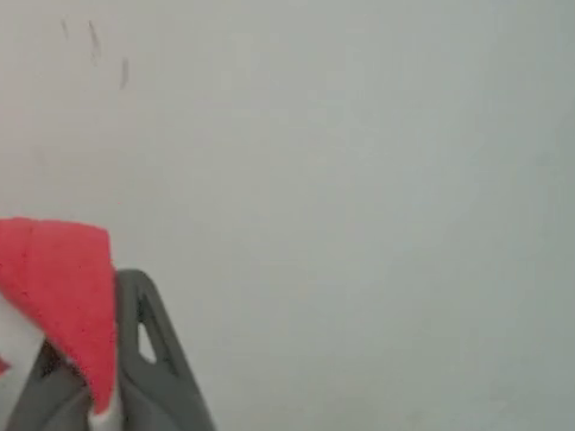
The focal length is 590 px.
Which of the two, the point at column 487, row 277 or the point at column 398, row 94, is further from the camera?
point at column 487, row 277
What's the depth of the point at column 120, row 149 in this frame? Report lengths in centimeters. Number only.
29.3
Range to the point at column 280, row 198? Report lengths in centimeters. Number only.
31.2
Depth estimate for the point at column 242, row 362, please. Report lengths in centimeters. Number only.
37.6
What is the distance between the camera and the point at column 366, row 107? Report lengths in centimeters. Number only.
28.9
What is the distance between the camera and the point at column 233, row 191? Report lengths in centimeters. Number only.
30.9
Between the point at column 398, row 94 and the point at column 487, row 277, how far is it? Report lengths in centimeters. Number only.
11.6
